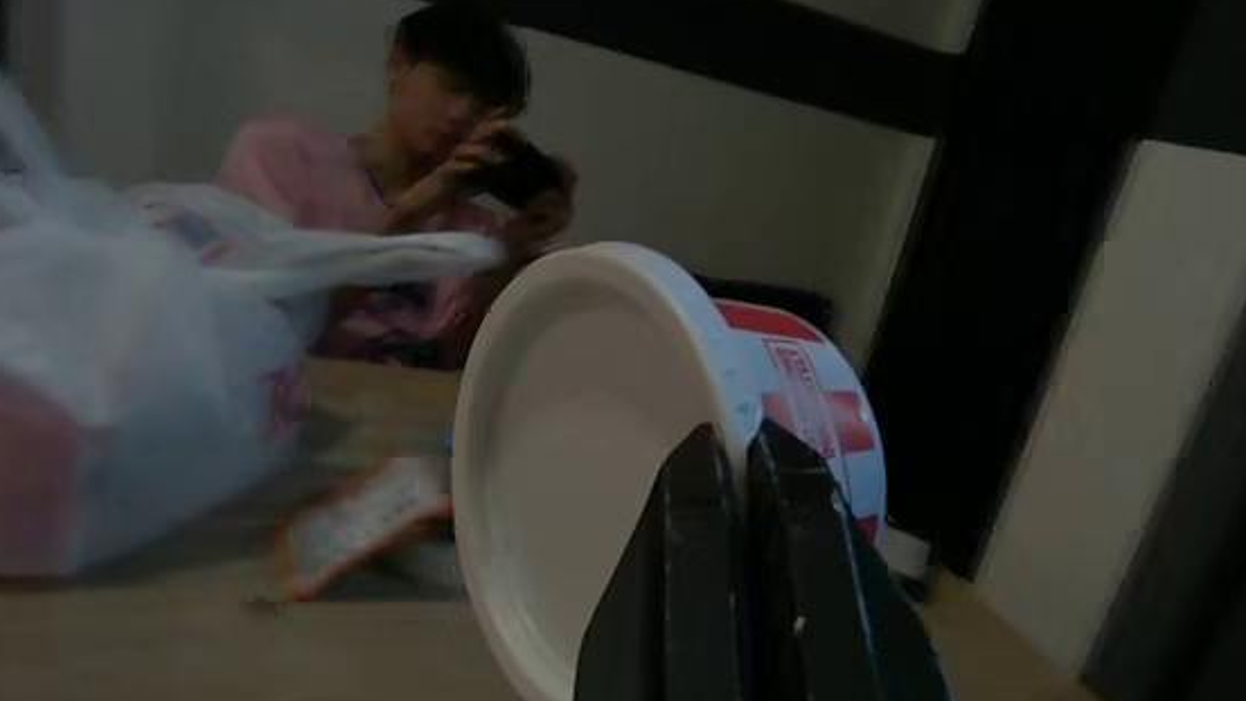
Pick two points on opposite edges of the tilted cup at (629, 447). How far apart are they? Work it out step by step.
Actual size ≈ 7.1 cm
Edge pixels: (460, 550), (820, 332)
Size in the image = sqrt((820 - 460)^2 + (550 - 332)^2) = 421 px
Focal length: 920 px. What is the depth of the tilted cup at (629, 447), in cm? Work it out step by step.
Depth = focal length * actual size / size in the image = 920 * 7.1 / 421 = 15.5 cm
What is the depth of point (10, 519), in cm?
35.2
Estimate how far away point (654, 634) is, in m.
0.073
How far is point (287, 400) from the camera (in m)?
0.453
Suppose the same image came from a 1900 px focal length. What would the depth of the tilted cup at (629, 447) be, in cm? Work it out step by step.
Depth = focal length * actual size / size in the image = 1900 * 7.1 / 421 = 32.0 cm
